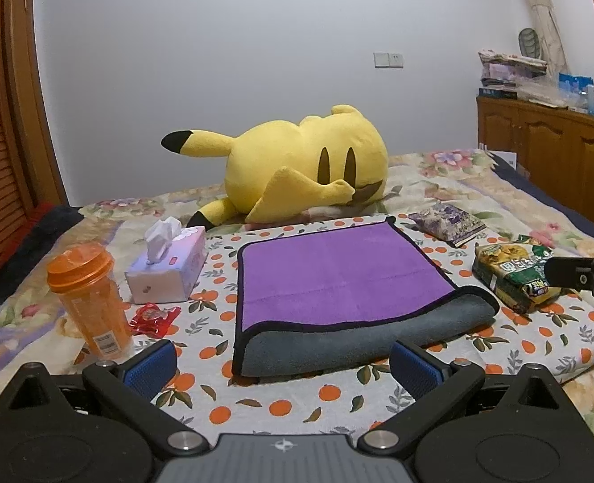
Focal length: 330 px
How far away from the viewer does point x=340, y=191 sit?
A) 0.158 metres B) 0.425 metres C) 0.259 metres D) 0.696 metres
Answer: D)
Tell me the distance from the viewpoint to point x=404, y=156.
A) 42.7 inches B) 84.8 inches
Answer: A)
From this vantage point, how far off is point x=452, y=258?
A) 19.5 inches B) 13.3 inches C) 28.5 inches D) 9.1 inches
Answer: A)
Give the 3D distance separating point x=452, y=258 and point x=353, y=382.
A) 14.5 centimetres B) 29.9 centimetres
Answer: B)
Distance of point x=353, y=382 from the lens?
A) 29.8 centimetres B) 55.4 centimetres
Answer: A)
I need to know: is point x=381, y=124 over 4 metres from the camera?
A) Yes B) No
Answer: B)
